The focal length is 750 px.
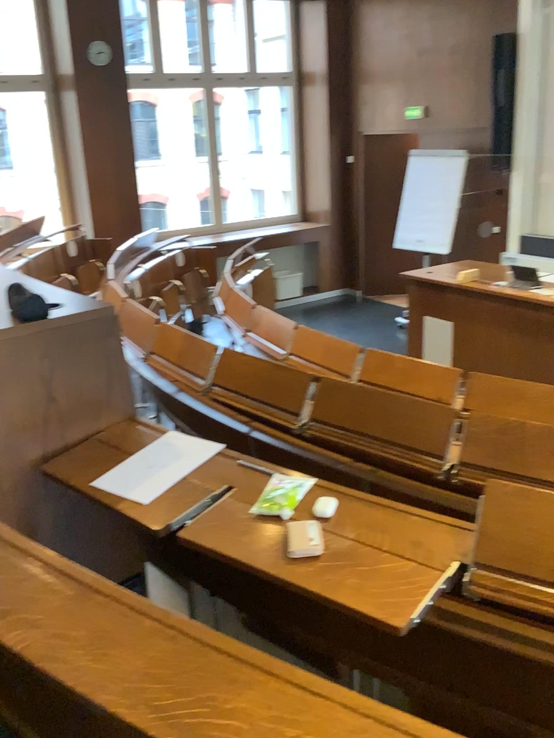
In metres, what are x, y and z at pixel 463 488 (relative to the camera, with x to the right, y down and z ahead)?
(0.58, 0.37, 2.34)

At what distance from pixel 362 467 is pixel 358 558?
1.14m

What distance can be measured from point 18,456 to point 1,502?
5.1 inches

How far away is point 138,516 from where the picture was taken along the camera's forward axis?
178 centimetres

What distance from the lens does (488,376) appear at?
10.5 feet

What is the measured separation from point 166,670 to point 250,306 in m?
3.86

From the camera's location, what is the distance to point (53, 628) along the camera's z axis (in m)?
0.95

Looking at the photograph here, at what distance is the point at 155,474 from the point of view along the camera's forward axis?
6.36 ft

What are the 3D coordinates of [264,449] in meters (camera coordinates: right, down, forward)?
(-0.05, 0.33, 3.07)

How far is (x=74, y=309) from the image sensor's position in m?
2.20

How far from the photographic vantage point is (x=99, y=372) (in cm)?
217

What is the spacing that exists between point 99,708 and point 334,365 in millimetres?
2562

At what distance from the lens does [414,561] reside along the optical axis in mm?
1486

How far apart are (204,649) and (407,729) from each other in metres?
0.25

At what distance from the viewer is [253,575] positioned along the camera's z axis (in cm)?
157

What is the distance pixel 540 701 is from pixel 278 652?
2.55ft

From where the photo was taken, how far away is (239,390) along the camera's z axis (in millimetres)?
2968

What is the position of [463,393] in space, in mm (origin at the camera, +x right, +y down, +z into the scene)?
(750, 99, 3008)
